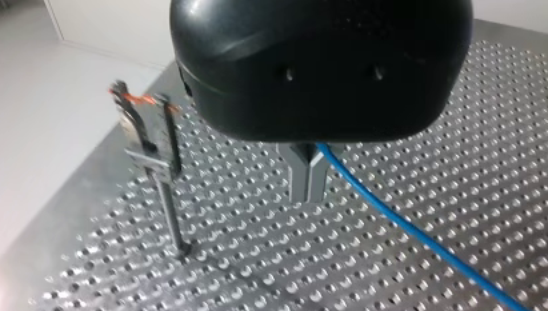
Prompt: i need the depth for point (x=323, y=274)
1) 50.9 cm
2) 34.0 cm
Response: 2)

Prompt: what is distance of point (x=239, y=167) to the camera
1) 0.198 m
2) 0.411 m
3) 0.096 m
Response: 2)

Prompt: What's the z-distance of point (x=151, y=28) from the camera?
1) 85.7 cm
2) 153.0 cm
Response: 2)

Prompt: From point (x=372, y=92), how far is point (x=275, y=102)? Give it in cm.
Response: 2.0 cm

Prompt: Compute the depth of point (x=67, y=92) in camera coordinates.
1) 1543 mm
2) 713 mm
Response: 1)

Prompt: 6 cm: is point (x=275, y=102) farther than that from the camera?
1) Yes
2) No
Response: 1)

